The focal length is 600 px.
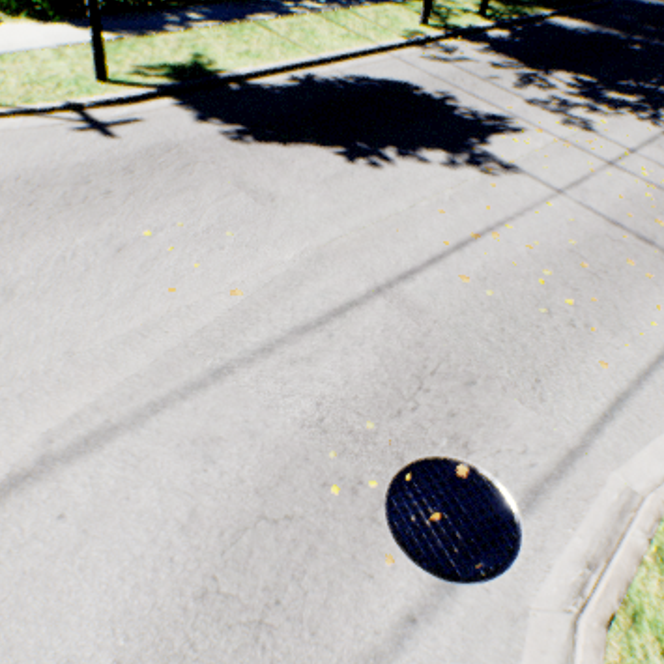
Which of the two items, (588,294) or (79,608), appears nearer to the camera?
(79,608)

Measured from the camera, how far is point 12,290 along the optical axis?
604cm

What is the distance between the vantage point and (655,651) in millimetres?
4226

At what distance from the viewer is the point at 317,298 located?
21.7 ft

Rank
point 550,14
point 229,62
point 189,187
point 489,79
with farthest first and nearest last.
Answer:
point 550,14
point 489,79
point 229,62
point 189,187

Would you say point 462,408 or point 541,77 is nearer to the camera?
point 462,408

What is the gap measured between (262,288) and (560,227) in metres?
4.54

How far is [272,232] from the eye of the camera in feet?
24.3

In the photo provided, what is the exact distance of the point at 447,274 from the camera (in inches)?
287

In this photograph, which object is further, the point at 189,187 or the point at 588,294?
the point at 189,187

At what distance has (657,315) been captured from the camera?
7280mm

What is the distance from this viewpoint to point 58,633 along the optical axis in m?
3.89

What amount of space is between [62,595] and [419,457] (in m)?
2.94

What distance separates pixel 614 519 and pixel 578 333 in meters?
2.36

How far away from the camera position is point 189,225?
23.8 feet

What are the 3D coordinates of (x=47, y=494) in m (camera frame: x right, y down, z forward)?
(-2.14, 1.23, 4.55)

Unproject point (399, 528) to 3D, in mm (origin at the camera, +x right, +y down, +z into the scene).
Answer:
(540, 1561, 4740)

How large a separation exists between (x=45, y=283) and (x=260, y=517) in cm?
342

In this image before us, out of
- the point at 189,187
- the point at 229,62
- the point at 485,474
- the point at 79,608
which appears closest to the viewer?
the point at 79,608

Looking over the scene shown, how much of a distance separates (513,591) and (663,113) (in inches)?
462

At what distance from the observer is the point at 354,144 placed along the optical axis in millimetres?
9406

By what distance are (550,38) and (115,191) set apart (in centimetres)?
1271

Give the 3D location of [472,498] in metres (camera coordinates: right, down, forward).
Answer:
(1.20, 1.41, 5.05)
